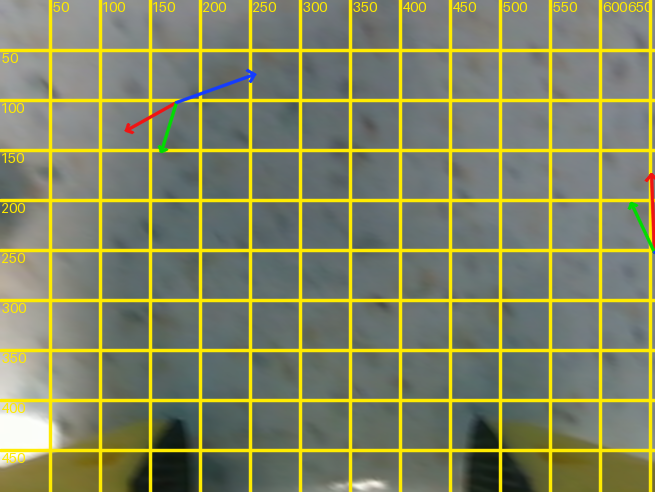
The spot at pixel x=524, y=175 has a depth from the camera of 90 millimeters.
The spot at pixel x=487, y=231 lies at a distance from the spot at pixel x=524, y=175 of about 9 millimeters.
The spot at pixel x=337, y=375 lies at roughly 96 millimeters from the camera.
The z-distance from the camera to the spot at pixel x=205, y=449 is 98 millimeters.
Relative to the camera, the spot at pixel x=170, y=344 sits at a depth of 94 millimeters.
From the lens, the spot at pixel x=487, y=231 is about 92 millimeters away.
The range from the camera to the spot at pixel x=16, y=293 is 91 millimeters.
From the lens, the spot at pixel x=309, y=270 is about 92 millimeters away.
